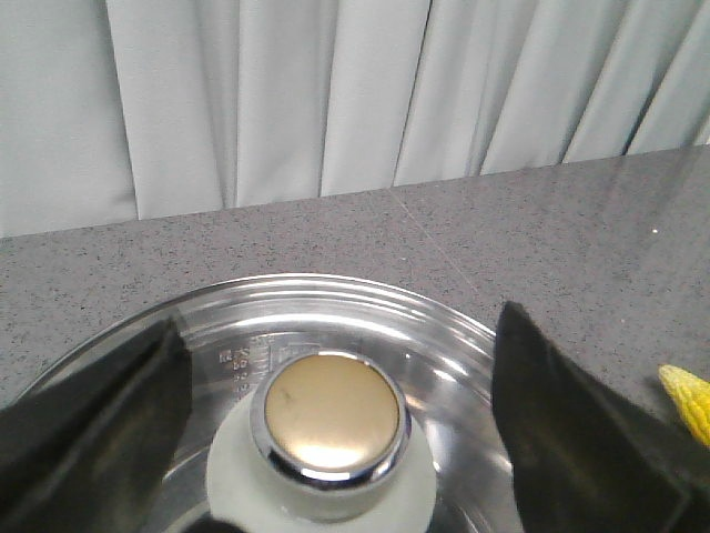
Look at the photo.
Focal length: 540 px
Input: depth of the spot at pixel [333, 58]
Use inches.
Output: 20.4 inches.
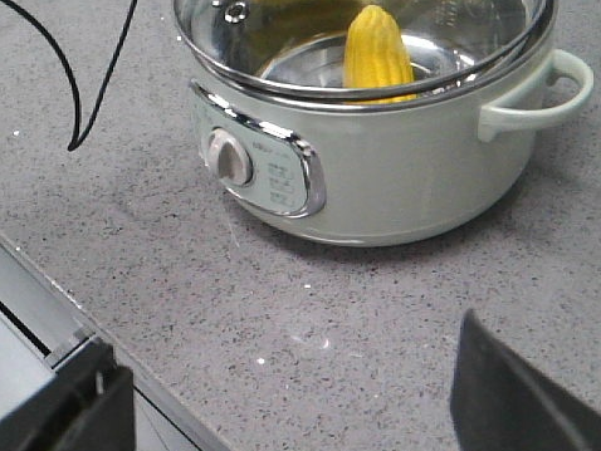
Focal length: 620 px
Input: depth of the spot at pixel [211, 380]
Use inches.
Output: 15.0 inches.
